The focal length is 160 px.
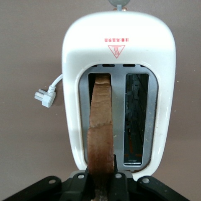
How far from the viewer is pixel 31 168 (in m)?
0.46

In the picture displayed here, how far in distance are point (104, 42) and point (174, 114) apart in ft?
0.89

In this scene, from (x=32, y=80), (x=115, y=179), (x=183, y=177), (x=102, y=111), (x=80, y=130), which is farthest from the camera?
(x=183, y=177)

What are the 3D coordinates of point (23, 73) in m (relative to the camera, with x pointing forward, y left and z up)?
(0.356, 0.162, 0.056)

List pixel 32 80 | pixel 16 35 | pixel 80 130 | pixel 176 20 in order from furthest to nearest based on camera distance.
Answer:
pixel 32 80 → pixel 16 35 → pixel 176 20 → pixel 80 130

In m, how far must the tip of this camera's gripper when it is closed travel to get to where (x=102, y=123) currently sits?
0.05

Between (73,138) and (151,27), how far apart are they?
0.518ft

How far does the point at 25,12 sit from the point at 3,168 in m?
0.40

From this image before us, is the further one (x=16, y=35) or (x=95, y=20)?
(x=16, y=35)

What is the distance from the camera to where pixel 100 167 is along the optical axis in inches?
4.82

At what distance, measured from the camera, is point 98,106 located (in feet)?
0.50

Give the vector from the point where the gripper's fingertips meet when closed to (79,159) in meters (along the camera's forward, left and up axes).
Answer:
(0.056, 0.031, -0.015)

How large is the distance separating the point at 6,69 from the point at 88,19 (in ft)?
0.88

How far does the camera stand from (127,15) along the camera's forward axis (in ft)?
0.52

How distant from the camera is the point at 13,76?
1.181 feet

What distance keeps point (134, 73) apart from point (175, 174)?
0.38 m

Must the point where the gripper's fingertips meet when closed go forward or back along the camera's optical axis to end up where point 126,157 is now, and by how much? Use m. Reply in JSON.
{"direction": "forward", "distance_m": 0.060}

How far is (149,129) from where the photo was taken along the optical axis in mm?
195

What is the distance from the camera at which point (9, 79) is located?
364 millimetres

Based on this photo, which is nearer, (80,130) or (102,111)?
(102,111)

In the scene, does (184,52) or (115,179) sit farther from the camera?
(184,52)

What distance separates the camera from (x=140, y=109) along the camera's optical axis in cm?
19.7

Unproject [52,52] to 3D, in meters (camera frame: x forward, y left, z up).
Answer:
(0.332, 0.094, 0.095)

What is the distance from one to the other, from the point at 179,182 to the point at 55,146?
353 millimetres

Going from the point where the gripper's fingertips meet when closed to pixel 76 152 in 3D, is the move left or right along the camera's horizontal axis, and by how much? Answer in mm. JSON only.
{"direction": "left", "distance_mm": 35}

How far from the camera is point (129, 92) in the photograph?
195 mm

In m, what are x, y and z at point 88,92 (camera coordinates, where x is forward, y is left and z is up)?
(0.185, 0.013, 0.009)
